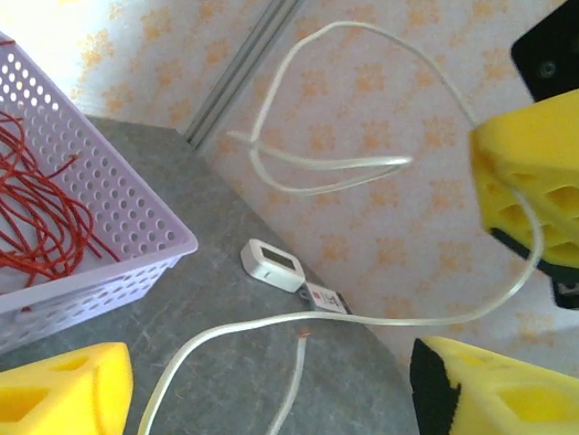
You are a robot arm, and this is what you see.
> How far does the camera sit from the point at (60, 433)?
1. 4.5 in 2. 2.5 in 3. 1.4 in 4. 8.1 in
2. 2.5 in
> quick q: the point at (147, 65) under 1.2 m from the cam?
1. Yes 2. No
1. Yes
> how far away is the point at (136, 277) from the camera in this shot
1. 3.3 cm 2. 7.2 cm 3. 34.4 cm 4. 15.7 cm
3. 34.4 cm
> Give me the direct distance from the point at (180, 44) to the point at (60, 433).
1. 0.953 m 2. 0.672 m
2. 0.672 m
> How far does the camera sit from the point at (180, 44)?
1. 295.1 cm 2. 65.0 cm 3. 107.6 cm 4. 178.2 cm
2. 65.0 cm
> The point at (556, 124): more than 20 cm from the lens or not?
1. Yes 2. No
2. No
